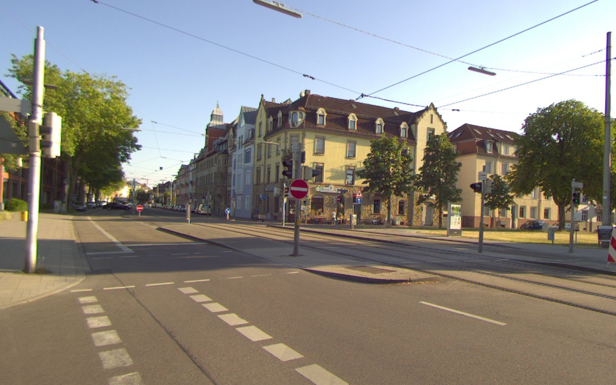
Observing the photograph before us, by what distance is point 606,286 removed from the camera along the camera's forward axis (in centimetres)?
794

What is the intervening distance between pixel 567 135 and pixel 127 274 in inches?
2070

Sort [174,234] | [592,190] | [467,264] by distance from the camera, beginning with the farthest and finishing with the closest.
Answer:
[592,190] → [174,234] → [467,264]

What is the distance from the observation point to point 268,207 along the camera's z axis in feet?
178

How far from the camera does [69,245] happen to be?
12.4 metres

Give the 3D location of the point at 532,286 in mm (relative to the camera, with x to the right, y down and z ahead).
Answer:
(4508, 1809, 7644)

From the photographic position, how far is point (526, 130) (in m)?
49.6

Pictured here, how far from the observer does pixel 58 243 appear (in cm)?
1238

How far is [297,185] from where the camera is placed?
39.2 ft

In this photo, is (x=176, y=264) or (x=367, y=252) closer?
(x=176, y=264)

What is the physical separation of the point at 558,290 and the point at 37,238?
583 inches

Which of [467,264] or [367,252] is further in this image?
[367,252]

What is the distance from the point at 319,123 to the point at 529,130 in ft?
87.3

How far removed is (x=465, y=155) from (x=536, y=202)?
16.4m

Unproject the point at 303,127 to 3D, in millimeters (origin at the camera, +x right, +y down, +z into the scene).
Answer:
(-568, -7789, 49797)

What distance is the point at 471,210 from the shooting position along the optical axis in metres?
60.7

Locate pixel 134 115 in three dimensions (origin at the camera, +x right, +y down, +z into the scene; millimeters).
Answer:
(-21387, -9066, 50073)

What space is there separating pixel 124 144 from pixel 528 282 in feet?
184

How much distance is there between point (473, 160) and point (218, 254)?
5789cm

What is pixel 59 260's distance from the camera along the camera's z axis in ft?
30.9

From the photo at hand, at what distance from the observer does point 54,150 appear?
8519mm

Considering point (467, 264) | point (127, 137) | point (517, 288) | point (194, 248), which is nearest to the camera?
point (517, 288)

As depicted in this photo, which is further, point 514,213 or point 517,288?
point 514,213
